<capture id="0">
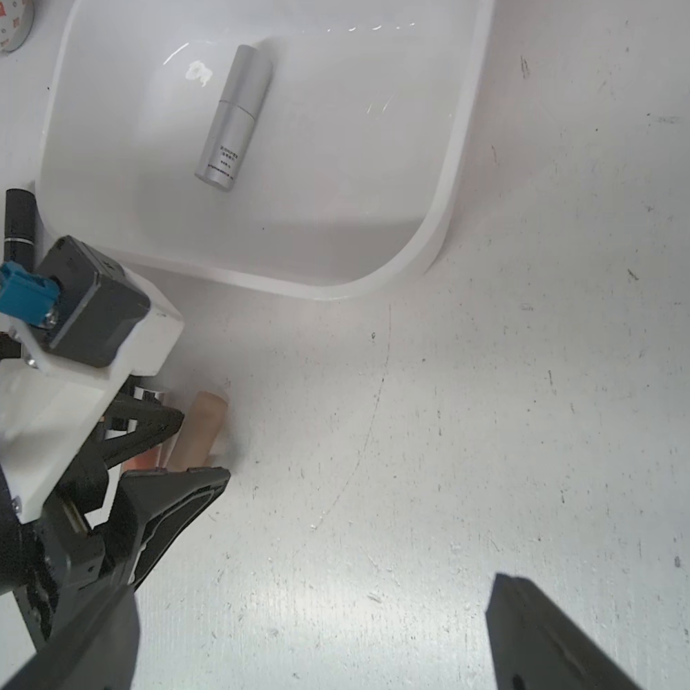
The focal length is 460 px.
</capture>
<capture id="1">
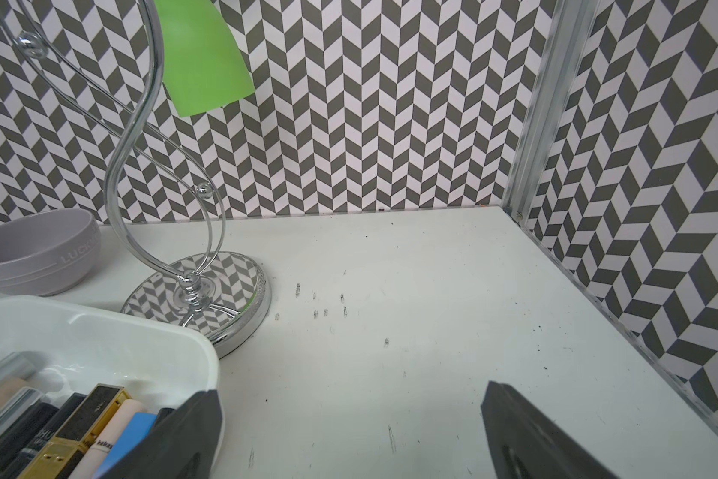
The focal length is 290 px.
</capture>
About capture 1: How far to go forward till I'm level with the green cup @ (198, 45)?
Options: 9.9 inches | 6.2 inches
9.9 inches
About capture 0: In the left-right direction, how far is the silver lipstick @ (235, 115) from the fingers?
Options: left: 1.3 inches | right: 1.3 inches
left: 1.3 inches
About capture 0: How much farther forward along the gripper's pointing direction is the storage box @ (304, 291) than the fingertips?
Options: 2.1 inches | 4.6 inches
4.6 inches
